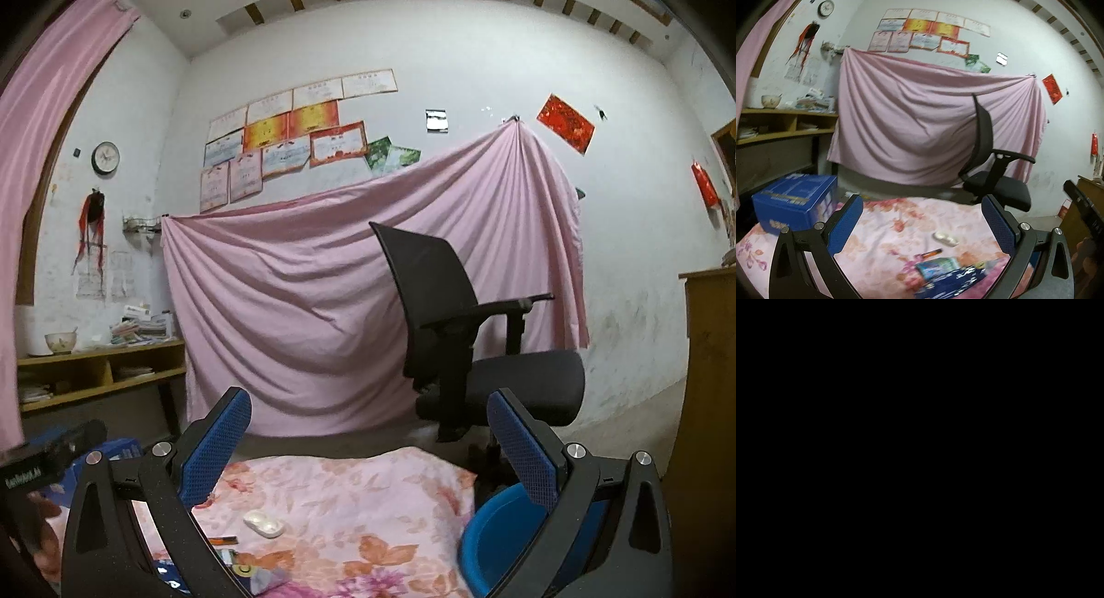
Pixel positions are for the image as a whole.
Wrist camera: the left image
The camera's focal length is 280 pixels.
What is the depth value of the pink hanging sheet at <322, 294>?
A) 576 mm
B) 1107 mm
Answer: B
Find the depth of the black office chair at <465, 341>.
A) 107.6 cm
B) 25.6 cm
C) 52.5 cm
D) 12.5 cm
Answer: C
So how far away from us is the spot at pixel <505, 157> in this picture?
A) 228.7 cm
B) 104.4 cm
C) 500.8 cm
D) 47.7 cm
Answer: B
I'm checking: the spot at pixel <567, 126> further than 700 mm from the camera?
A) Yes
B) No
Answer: A
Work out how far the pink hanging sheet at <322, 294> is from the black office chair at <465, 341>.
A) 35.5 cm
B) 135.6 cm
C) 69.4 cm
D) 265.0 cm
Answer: C
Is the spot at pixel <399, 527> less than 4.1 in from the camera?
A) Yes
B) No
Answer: B
